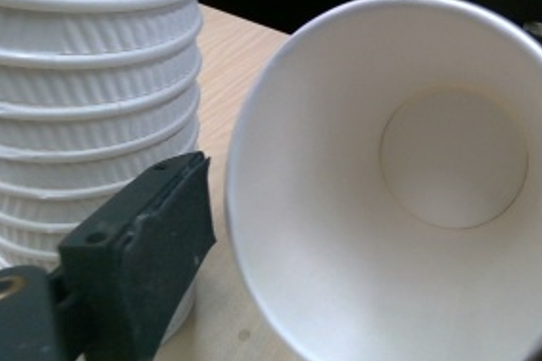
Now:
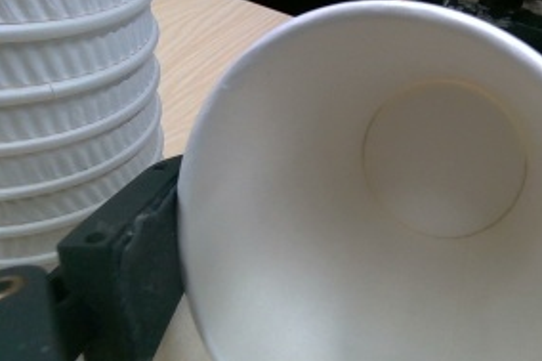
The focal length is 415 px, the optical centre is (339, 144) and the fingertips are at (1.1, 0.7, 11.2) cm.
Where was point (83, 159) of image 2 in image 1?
[136, 166]
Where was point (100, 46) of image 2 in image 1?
[157, 71]
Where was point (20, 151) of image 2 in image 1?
[90, 158]
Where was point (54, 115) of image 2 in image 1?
[118, 128]
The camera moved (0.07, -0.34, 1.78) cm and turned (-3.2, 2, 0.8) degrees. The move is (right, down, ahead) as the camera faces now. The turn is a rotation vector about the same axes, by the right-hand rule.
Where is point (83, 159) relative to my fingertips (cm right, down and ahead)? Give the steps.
Same point in image 1: (136, 166)
Lens distortion: small
Without the rotation = (136, 166) rotated by (3.2, -2, -0.8) degrees = (118, 146)
Shift in x = 118 - 83 = 35 px
Pixels from centre = 118 - 339 = -221 px
Depth = (focal length * move right - pixels from centre * move ahead) / shift = (415 * 0.07 - (-221) * 1.78) / 35 = (29.05 - (-393.38)) / 35 = 422.43 / 35 = 12.1 cm
Right of the camera = (x - centre x) * depth / focal length = (83 - 339) * 12.1 / 415 = -7.5 cm
Down from the camera = (y - centre y) * depth / focal length = (159 - 144) * 12.1 / 415 = 0.4 cm
From the fingertips = (right, down, depth) - fingertips = (-7.5, 0.4, 12.1) - (1.1, 0.7, 11.2) = (-8.6, -0.3, 0.9) cm
Between the fingers? no
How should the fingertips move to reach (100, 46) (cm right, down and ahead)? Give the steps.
Same point in image 1: (157, 71)
Lens distortion: small
Without the rotation = (157, 71) rotated by (3.2, -2, -0.8) degrees = (136, 48)
Shift in x = 136 - 100 = 36 px
Pixels from centre = 136 - 339 = -203 px
Depth = (focal length * move right - pixels from centre * move ahead) / shift = (415 * 0.07 - (-203) * 1.78) / 36 = (29.05 - (-361.34)) / 36 = 390.39 / 36 = 10.8 cm
Right of the camera = (x - centre x) * depth / focal length = (100 - 339) * 10.8 / 415 = -6.2 cm
Down from the camera = (y - centre y) * depth / focal length = (46 - 144) * 10.8 / 415 = -2.6 cm
From the fingertips = (right, down, depth) - fingertips = (-6.2, -2.6, 10.8) - (1.1, 0.7, 11.2) = (-7.3, -3.3, -0.4) cm
Between the fingers? no
